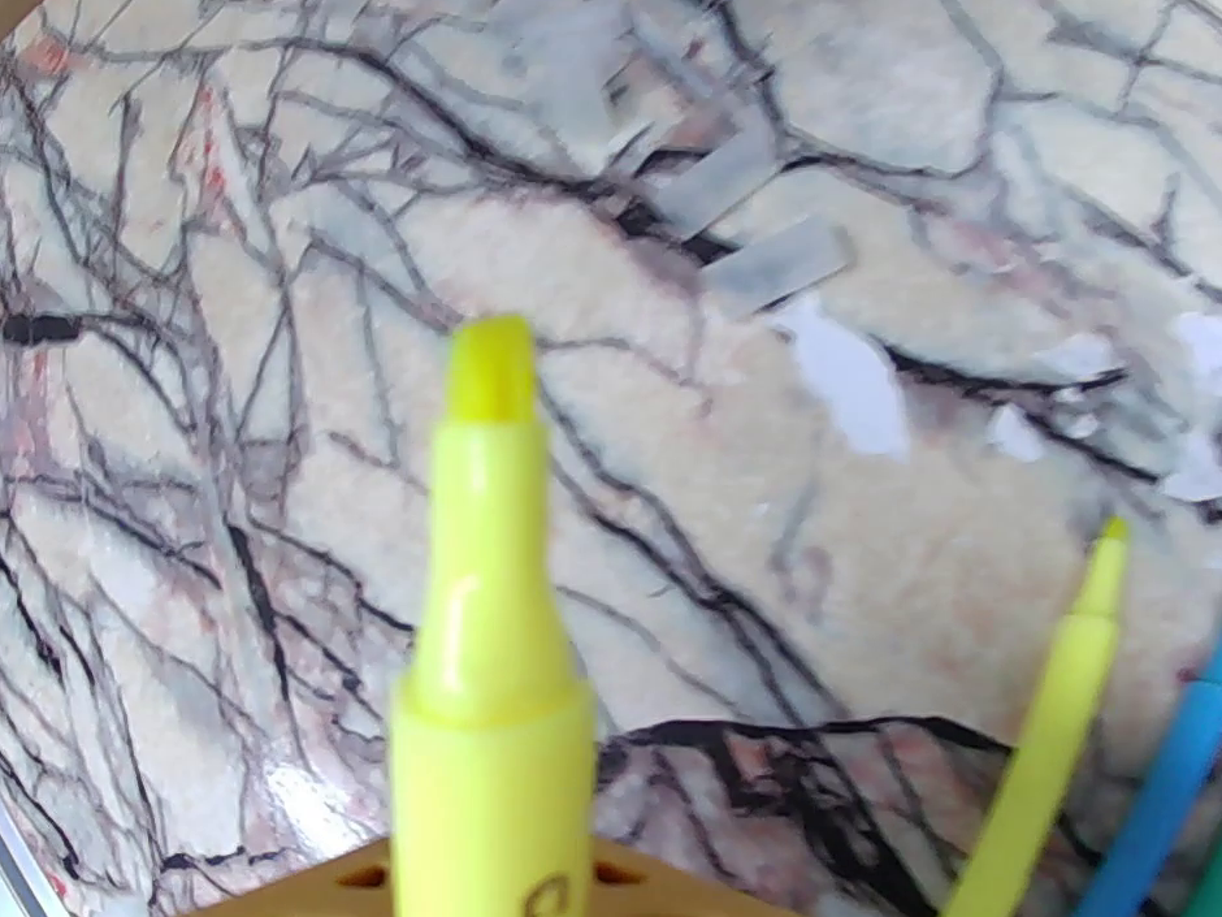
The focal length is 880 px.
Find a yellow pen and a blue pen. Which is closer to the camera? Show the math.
Yellow pen: at (493, 704), depth ≈ 5.3 cm
Blue pen: at (1129, 870), depth ≈ 11.8 cm
Comparison: 5.3 < 11.8
Answer: yellow pen
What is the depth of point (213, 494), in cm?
24.4
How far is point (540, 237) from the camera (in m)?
0.250
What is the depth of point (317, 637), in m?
0.214
